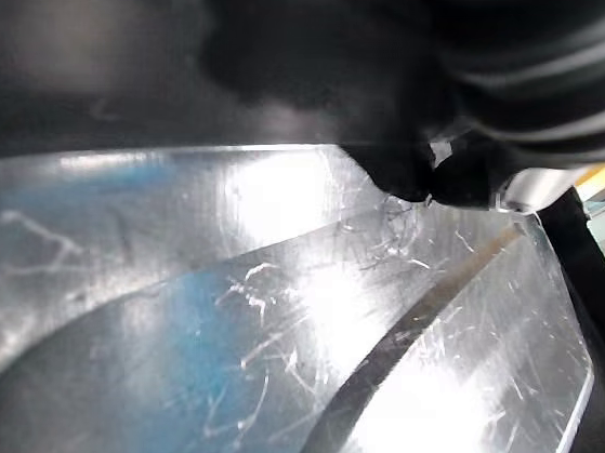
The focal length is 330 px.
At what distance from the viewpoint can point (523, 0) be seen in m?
0.042

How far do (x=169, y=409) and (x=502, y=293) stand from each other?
0.112 metres

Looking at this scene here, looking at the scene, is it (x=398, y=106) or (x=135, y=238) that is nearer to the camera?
(x=135, y=238)

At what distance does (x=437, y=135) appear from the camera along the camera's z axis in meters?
0.087

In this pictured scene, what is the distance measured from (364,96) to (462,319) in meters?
0.071

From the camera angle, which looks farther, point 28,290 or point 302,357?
point 302,357

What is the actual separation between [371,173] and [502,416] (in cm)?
7.9

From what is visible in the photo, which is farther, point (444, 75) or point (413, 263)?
point (413, 263)

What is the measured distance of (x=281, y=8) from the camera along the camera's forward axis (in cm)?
4.5

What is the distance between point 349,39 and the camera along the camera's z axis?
0.053 metres

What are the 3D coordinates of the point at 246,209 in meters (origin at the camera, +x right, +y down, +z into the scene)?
(-0.011, -0.003, 0.066)

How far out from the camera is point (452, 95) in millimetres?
73

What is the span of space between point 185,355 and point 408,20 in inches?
2.57

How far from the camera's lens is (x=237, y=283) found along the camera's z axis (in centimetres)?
6.4

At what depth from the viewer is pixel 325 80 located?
62 millimetres

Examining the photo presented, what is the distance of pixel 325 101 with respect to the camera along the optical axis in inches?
2.63

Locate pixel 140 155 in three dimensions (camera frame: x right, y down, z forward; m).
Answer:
(-0.028, -0.012, 0.057)

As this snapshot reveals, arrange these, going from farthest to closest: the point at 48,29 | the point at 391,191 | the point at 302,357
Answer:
the point at 391,191, the point at 302,357, the point at 48,29

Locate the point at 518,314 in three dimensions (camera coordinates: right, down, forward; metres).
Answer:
(0.079, 0.032, 0.117)

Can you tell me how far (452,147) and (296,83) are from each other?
0.055 m

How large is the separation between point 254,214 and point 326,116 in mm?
26

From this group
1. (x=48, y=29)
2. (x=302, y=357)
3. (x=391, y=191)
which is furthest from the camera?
(x=391, y=191)

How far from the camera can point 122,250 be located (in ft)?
0.173
